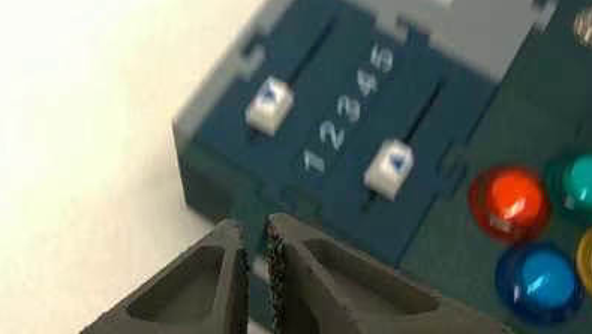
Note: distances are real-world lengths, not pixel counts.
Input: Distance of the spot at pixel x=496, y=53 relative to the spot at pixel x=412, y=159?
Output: 7.5 cm
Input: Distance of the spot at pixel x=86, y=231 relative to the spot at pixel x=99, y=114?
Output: 7.4 cm
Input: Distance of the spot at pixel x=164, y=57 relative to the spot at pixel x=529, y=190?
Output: 22.8 cm
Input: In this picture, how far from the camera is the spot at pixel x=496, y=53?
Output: 32.2 cm
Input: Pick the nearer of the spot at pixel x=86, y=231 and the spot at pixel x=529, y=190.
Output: the spot at pixel x=529, y=190
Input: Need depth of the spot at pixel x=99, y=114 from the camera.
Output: 38.7 cm
